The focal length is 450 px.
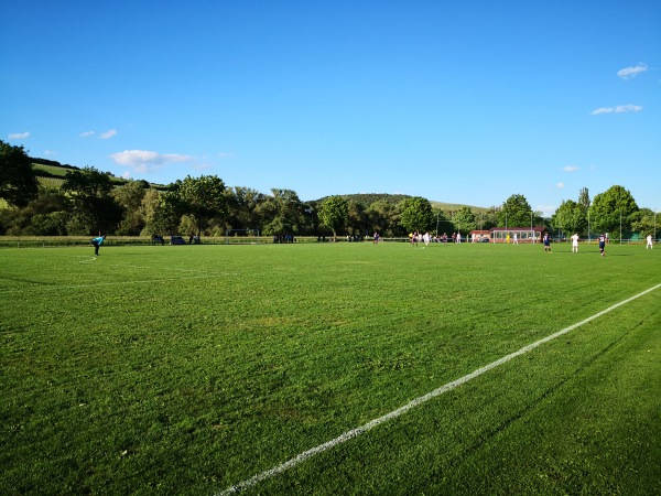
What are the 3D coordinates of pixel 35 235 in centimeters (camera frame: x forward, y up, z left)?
(6975, 197, 4585)

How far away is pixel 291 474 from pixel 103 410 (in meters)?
2.36

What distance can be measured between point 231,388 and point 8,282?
14.7 meters

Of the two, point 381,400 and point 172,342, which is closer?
point 381,400

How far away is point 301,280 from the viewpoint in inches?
667

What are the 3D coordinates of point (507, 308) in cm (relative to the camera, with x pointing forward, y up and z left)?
(1066, -143, -421)

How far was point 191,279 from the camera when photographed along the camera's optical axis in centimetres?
1753

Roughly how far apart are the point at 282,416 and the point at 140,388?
1891mm

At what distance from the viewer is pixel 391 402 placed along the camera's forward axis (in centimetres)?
475

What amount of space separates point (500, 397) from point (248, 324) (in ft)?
17.2

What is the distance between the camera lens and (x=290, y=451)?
12.3ft

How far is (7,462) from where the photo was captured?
3553mm

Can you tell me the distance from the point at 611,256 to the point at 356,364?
3781cm

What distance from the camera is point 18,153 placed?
59.8 m

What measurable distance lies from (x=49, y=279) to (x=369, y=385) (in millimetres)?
16164

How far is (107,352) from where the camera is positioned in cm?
679

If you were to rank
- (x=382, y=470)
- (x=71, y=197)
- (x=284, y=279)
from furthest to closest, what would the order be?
1. (x=71, y=197)
2. (x=284, y=279)
3. (x=382, y=470)

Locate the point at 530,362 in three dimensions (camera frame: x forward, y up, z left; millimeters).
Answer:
(6242, -1588, -2784)

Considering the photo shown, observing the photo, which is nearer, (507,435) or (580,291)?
(507,435)

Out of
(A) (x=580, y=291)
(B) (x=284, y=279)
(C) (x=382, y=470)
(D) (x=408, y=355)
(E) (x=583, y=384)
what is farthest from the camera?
(B) (x=284, y=279)

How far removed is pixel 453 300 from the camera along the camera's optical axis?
11.9 metres

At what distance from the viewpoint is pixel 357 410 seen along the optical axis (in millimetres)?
4570

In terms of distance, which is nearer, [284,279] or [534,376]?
[534,376]
